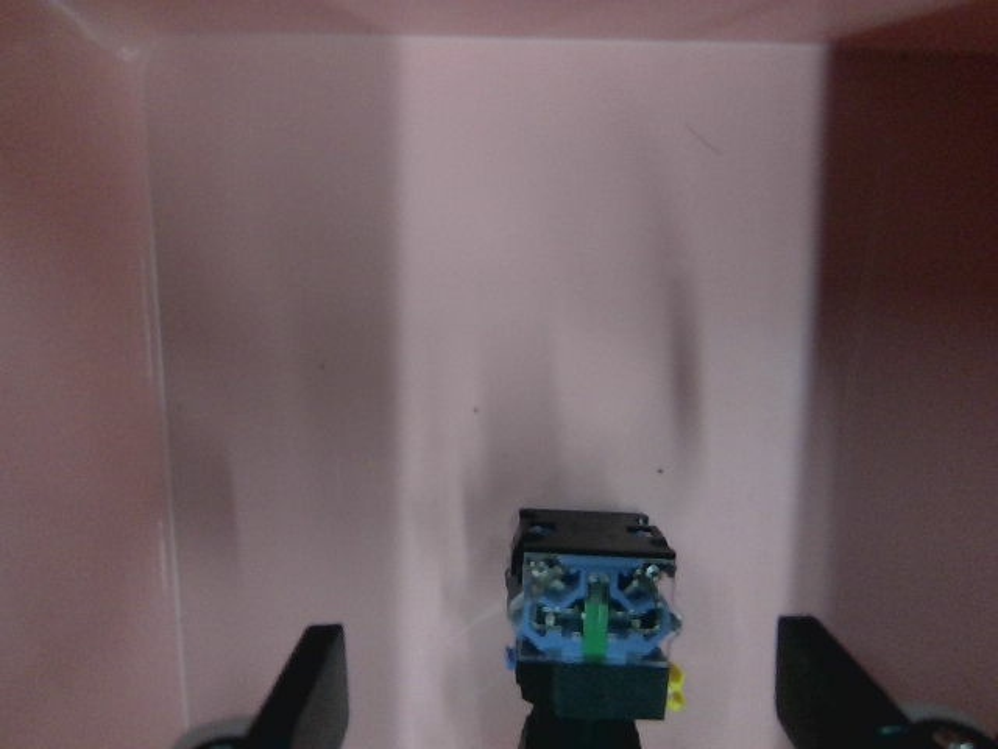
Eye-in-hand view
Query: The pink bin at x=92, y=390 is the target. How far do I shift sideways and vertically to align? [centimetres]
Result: The alignment correction needed for the pink bin at x=92, y=390 in the gripper frame is 9.5 cm left and 5.6 cm up.
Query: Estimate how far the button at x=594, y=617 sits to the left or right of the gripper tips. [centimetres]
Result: The lateral offset of the button at x=594, y=617 from the gripper fingertips is 0.7 cm right.
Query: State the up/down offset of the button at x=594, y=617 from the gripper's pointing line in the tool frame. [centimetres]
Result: The TCP, moving up or down in the tool frame to center on the button at x=594, y=617, needs to go 0.8 cm up.
